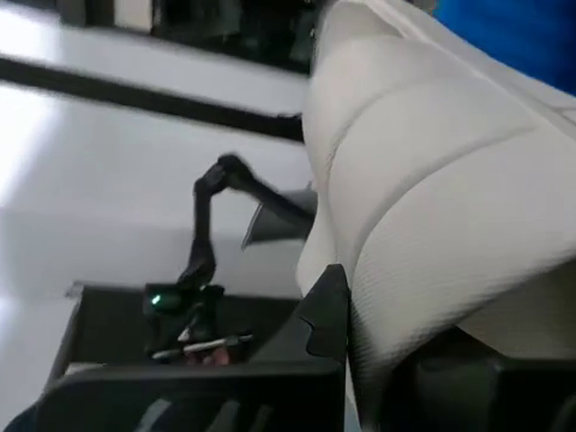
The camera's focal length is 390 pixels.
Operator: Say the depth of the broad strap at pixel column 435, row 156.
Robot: 8.6cm.
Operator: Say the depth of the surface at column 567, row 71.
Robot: 44.8cm.
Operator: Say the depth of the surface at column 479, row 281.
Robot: 6.7cm.
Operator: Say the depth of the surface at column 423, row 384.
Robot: 5.4cm.
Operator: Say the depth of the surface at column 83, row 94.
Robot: 64.6cm.
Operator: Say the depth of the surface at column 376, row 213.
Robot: 9.3cm.
